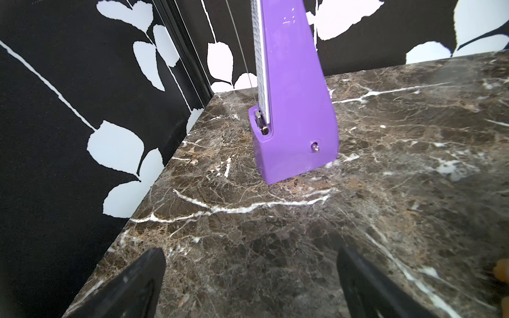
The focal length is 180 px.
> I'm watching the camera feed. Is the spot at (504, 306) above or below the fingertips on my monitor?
below
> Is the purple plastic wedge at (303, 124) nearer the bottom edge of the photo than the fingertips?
no
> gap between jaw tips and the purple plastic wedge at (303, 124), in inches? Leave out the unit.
5.9
